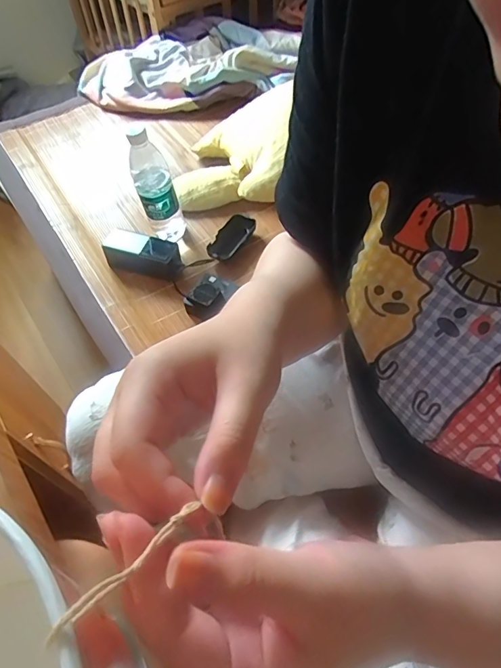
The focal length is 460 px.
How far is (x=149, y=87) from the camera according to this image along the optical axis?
1.113 metres

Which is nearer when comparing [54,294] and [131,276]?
[131,276]

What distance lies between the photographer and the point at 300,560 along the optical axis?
6.67 inches

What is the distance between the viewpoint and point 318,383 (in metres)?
0.494

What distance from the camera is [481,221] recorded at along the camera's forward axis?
0.873 feet

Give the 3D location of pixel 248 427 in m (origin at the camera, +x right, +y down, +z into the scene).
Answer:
(-0.001, 0.041, 0.202)

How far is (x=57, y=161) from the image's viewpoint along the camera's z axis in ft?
3.535

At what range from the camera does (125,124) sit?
107.8 cm

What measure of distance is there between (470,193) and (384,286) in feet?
0.263

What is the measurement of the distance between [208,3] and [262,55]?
0.293 m

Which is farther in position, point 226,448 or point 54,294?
point 54,294

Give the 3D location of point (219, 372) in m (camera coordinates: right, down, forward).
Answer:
(-0.015, 0.018, 0.217)

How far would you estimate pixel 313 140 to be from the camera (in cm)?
31.5

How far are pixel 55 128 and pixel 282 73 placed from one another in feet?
1.830

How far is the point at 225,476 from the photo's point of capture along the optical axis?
191 millimetres

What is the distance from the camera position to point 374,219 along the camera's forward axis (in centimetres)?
30.6

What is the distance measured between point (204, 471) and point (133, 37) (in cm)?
151.8

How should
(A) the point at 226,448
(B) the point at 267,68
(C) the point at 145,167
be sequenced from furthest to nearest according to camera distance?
(B) the point at 267,68 → (C) the point at 145,167 → (A) the point at 226,448

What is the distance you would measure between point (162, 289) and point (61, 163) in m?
0.512

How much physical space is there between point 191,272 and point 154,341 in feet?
0.468

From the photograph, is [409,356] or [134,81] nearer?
[409,356]

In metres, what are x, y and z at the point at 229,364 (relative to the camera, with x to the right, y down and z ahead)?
(-0.010, 0.015, 0.219)

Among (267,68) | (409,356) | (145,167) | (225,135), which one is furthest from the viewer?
(267,68)
